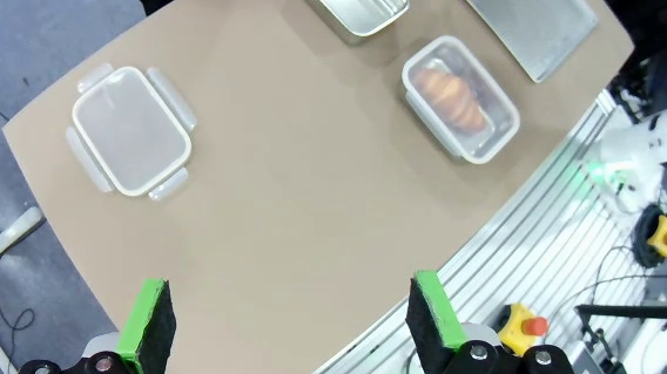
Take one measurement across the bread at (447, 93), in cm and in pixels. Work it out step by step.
Actual size ≈ 13.1 cm
Edge pixels: (426, 68), (479, 130)
Apparent size = sqrt((479 - 426)^2 + (130 - 68)^2) = 82 px
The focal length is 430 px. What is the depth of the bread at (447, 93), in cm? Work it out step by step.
Depth = focal length * actual size / apparent size = 430 * 13.1 / 82 = 68.7 cm
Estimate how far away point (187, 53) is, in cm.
64.0
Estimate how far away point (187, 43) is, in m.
0.64
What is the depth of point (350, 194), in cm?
62.2
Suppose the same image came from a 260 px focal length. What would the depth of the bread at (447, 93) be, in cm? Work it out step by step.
Depth = focal length * actual size / apparent size = 260 * 13.1 / 82 = 41.5 cm
